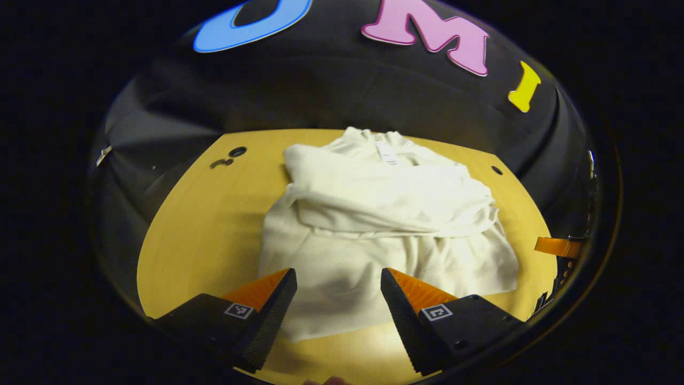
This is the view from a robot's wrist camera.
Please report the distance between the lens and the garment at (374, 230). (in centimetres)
21.4 centimetres

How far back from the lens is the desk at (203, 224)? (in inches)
9.1 inches

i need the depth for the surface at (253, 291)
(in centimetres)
8.9 centimetres

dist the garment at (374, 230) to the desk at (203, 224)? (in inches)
11.5 inches

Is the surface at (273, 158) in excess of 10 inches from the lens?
Yes

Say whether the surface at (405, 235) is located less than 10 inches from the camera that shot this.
Yes

